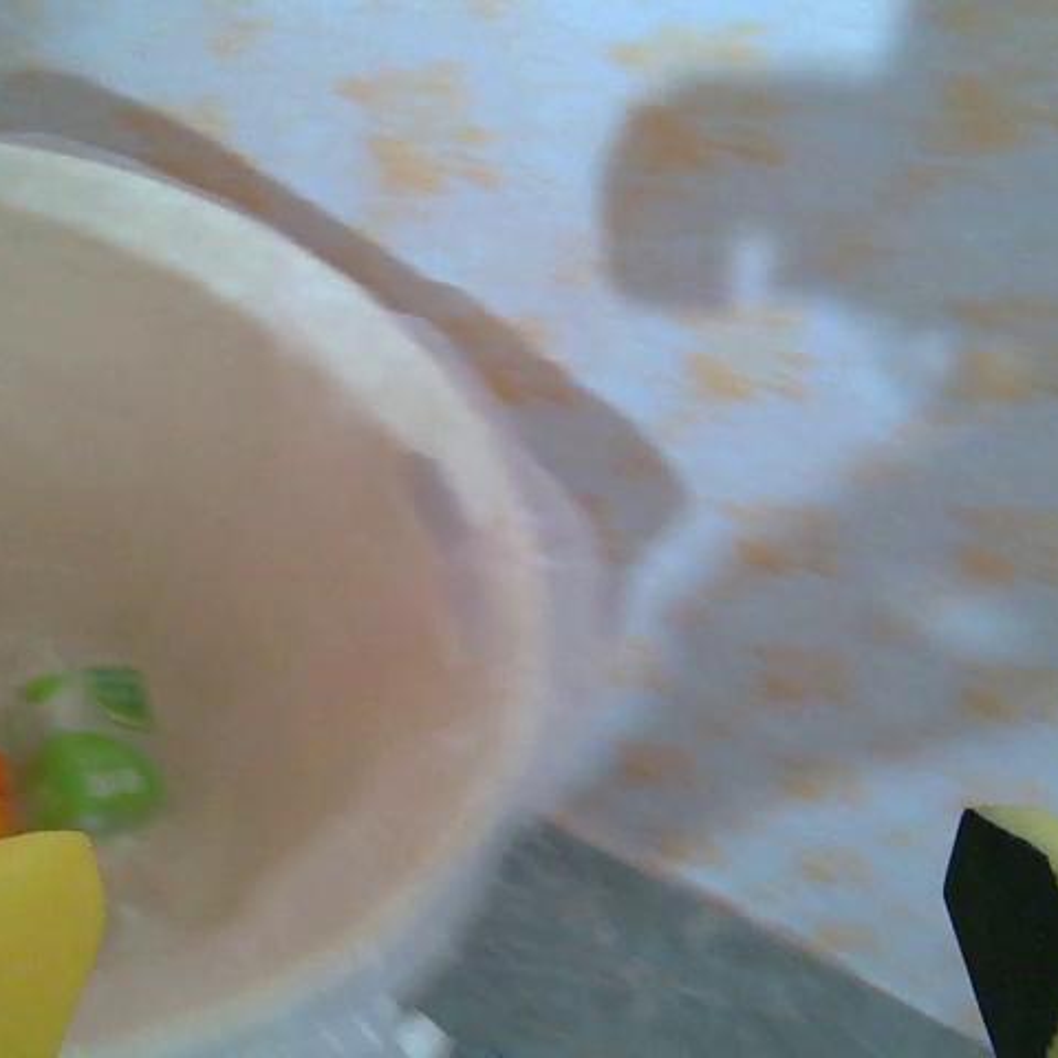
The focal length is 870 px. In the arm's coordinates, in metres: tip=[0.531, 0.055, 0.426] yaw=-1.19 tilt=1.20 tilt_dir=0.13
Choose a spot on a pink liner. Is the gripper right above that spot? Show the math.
Pink liner: pixel (146, 552)
Where the gripper would land: (227, 1015)
Error right in the image ≈ -0.034 m
Error up in the image ≈ 0.209 m
Image right, in the arm's axes = (cos(yaw), sin(yaw)) = (cos(-1.19), sin(-1.19)) = (0.372, -0.928)
Image up, in the arm's axes = (-sin(yaw), cos(yaw)) = (0.928, 0.372)
Move = error right × image right + error up × image up = -0.034 × (0.372, -0.928) + 0.209 × (0.928, 0.372) = (0.181, 0.109) m
Goal = tip + move = (0.531, 0.055) + (0.181, 0.109) = (0.712, 0.164) m
Length of the move = √(0.181² + 0.109²) = 0.211 m
Lined up (within 0.02 m)? 0.211 ≥ 0.02, so no
